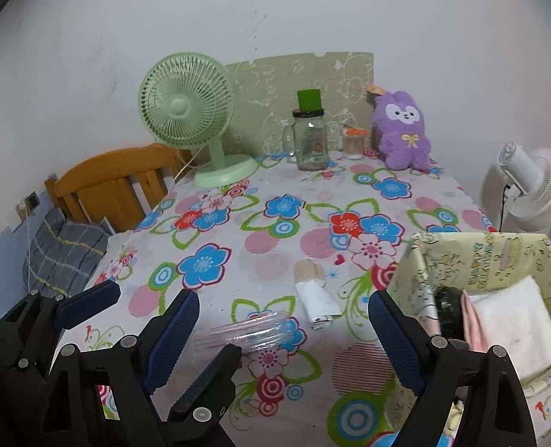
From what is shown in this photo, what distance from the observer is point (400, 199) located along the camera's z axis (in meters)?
0.40

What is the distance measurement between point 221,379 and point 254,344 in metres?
0.13

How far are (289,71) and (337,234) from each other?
1.507 ft

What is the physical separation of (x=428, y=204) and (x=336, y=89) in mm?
383

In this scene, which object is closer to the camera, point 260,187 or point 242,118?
point 260,187

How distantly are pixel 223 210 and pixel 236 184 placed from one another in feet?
0.36

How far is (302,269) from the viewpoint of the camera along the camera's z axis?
0.914 ft

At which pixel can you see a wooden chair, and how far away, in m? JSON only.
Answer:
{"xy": [112, 180], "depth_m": 0.760}

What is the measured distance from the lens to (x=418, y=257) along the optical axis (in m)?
0.16

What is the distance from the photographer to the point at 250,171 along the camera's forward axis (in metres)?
0.58

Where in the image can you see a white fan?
(532, 188)

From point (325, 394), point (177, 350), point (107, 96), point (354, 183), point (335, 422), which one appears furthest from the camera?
point (107, 96)

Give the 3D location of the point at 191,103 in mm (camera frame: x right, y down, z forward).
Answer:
(-162, -232, 397)

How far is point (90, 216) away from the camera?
0.91 meters

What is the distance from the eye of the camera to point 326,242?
33.6 cm

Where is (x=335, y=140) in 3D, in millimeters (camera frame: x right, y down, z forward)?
(169, -234, 627)

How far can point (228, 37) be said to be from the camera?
0.48 meters

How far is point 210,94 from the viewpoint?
0.40 metres

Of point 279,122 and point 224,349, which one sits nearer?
point 224,349
